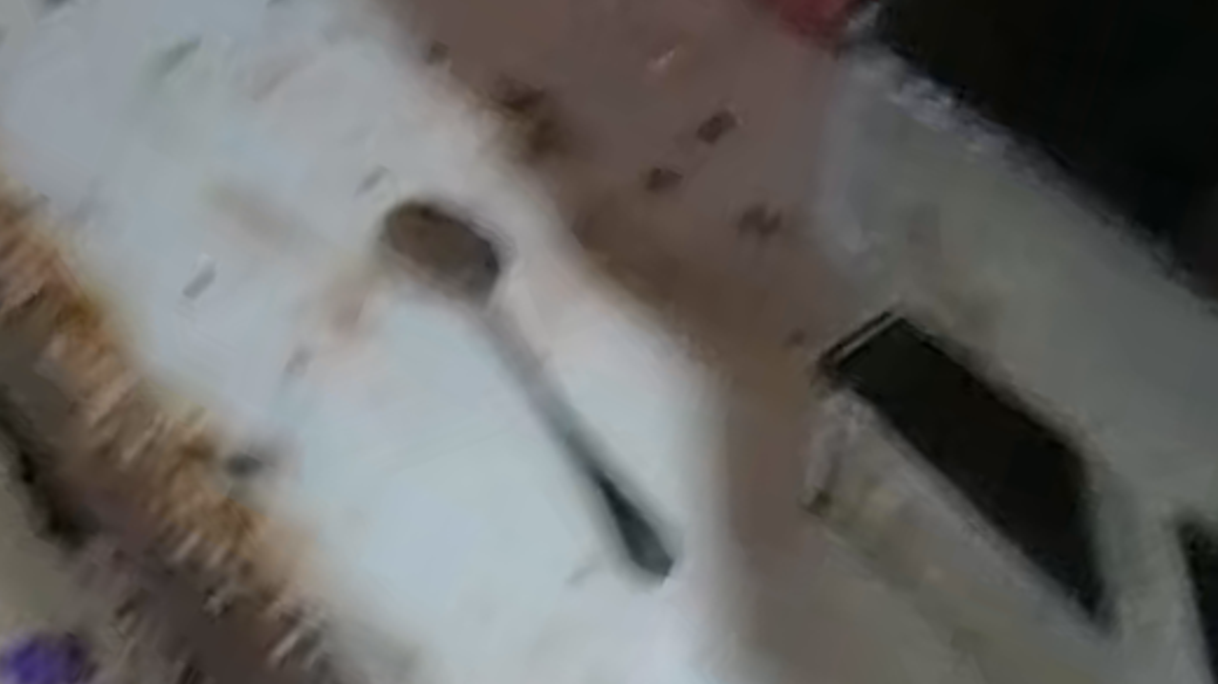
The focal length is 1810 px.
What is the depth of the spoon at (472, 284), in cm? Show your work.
Opposite edges: (392, 206), (674, 563)
True size across the line of sight ≈ 15.2 cm
Size in pixels = √((674 − 392)² + (563 − 206)²) = 455 px
Depth = focal length × true size ÷ size in pixels = 1810 × 15.2 ÷ 455 = 60.5 cm
